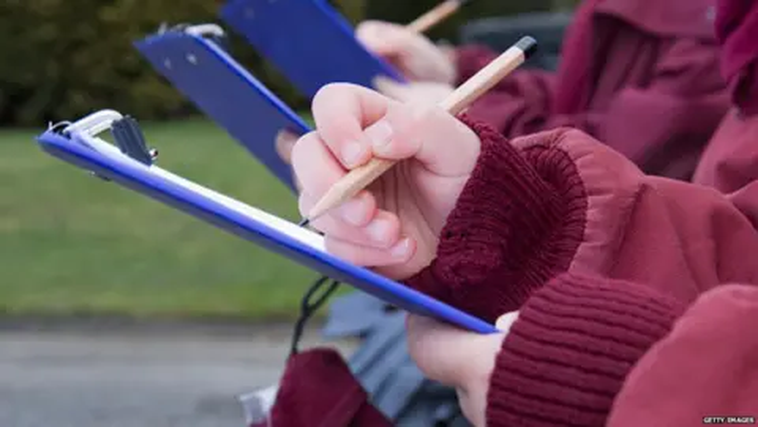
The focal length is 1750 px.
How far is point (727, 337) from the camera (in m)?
0.66
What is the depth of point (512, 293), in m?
0.77
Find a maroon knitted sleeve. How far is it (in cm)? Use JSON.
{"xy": [507, 228], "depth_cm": 76.4}
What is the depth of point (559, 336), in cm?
67.3
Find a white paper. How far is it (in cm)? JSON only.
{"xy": [217, 196], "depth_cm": 68.7}
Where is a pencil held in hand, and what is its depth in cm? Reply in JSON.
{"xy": [447, 105], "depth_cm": 74.4}
